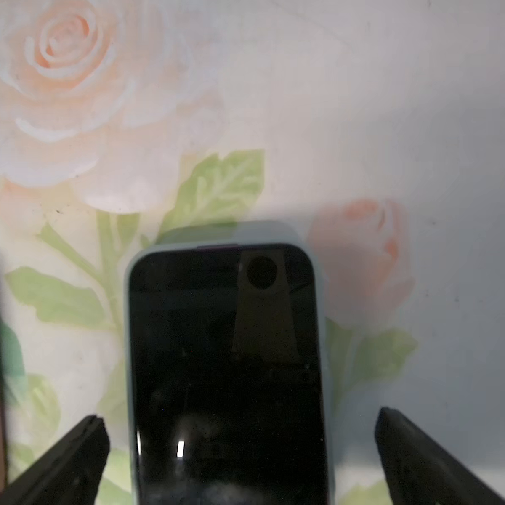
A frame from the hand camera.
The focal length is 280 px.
From fingertips to the phone seen at <228, 392>, what's the distance? I need it in inches.
=> 0.4in
